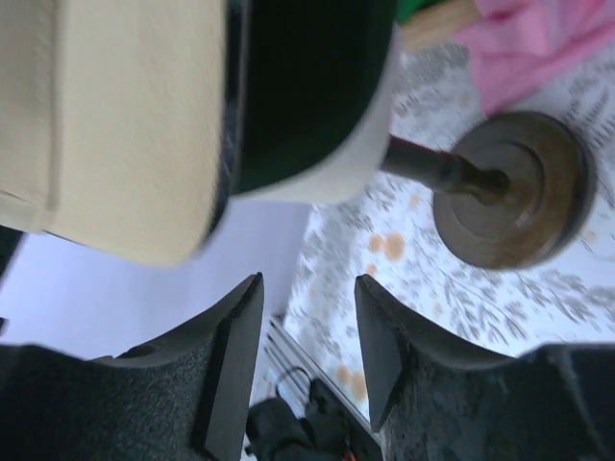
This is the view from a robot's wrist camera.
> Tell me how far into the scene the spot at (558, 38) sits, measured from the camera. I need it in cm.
31.0cm
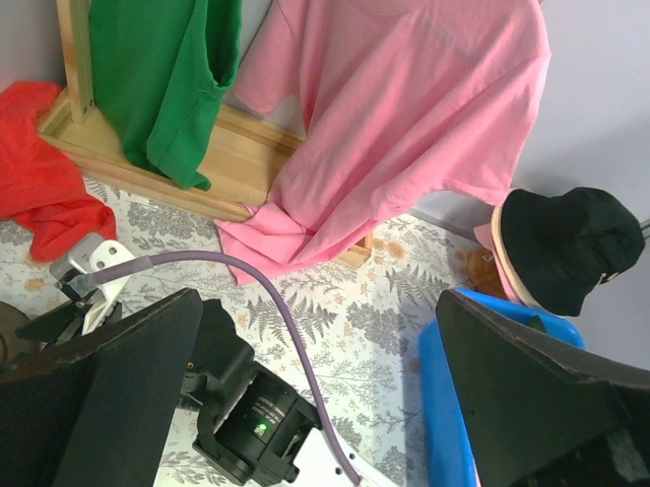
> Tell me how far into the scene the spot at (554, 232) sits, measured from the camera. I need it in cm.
68.8cm
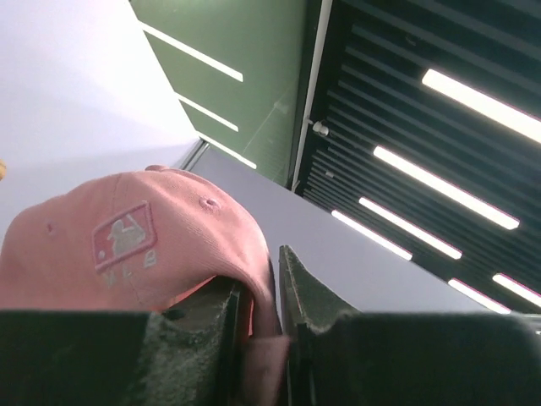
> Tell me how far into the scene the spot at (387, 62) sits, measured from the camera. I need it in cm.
181.0cm
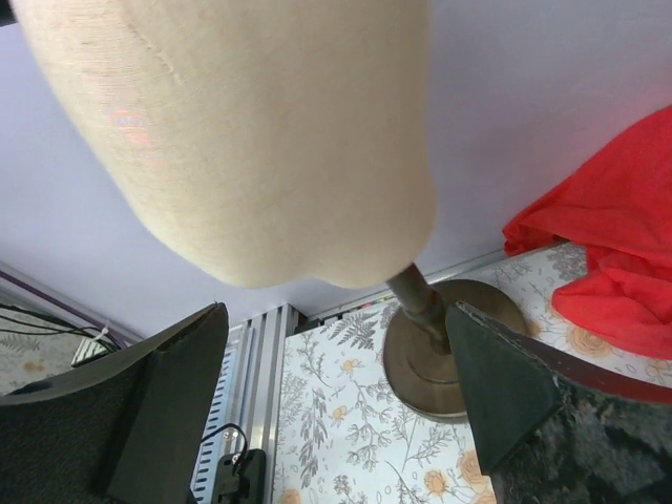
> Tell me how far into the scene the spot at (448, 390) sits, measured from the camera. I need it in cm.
38.7cm
